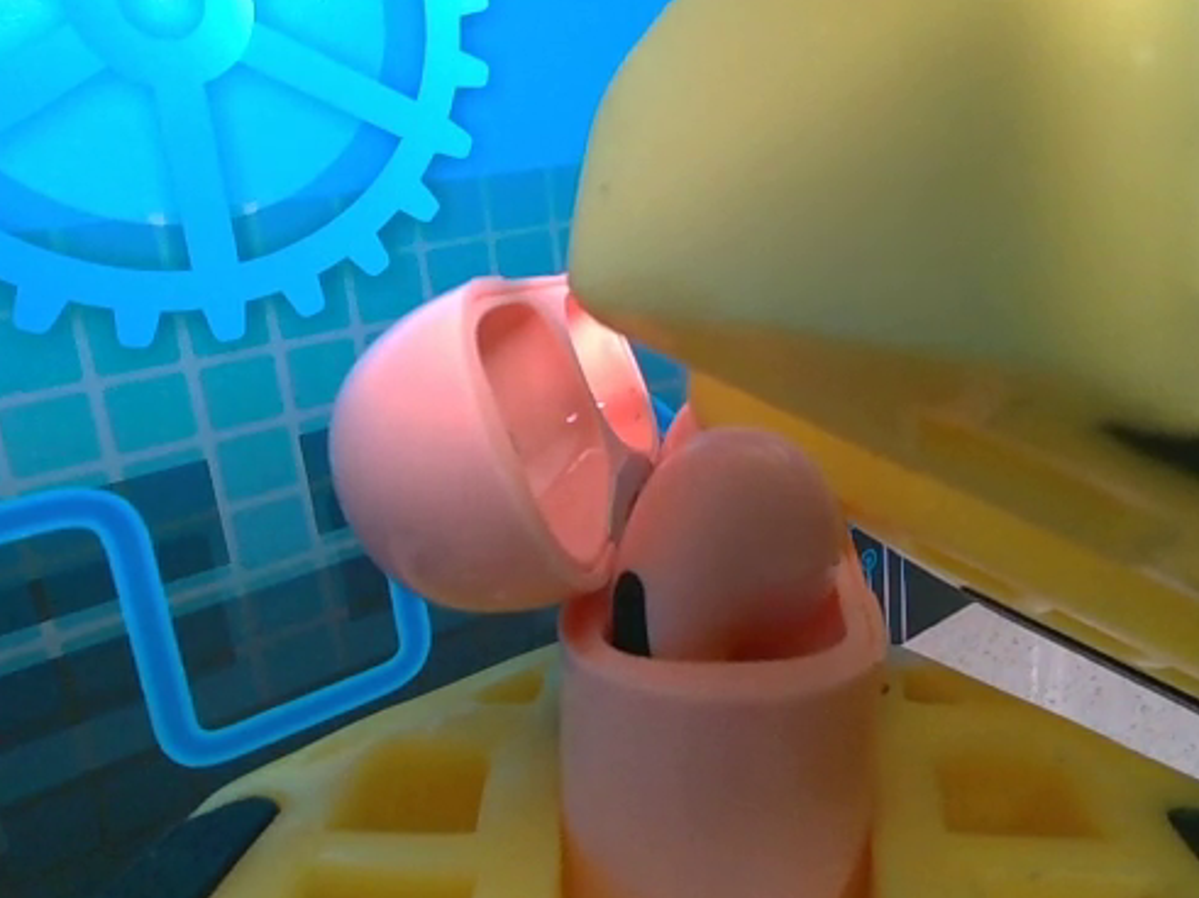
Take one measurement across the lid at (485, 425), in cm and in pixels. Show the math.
Physical size ≈ 2.1 cm
Edges: (436, 301), (557, 604)
Size in the image = √((557 - 436)² + (604 - 301)²) = 326 px
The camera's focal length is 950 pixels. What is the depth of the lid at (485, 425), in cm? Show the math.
Depth = focal length × physical size / size in the image = 950 × 2.1 / 326 = 6.1 cm
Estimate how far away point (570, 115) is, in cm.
51.3
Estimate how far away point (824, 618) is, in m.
0.07
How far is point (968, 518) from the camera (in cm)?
6.7
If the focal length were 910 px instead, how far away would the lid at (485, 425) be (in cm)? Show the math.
Depth = focal length × physical size / size in the image = 910 × 2.1 / 326 = 5.9 cm
